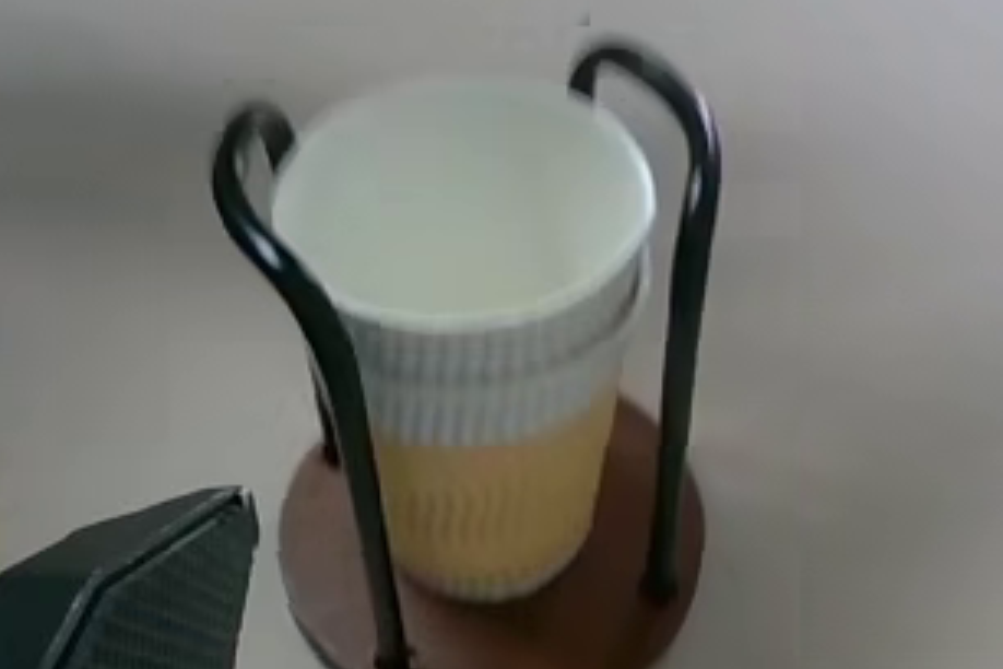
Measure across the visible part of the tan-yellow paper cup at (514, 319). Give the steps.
Actual span ≈ 5.5 cm
Edge pixels: (366, 374), (643, 273)
Span in pixels = √((643 − 366)² + (374 − 273)²) = 295 px
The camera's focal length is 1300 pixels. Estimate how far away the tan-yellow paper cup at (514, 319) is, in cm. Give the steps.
Distance from the camera = focal length × actual span ÷ span in pixels = 1300 × 5.5 ÷ 295 = 24.2 cm
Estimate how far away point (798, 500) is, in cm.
33.3
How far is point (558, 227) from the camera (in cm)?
25.3
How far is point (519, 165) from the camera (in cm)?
25.6
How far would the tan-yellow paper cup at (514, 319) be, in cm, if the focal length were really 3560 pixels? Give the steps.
Distance from the camera = focal length × actual span ÷ span in pixels = 3560 × 5.5 ÷ 295 = 66.4 cm
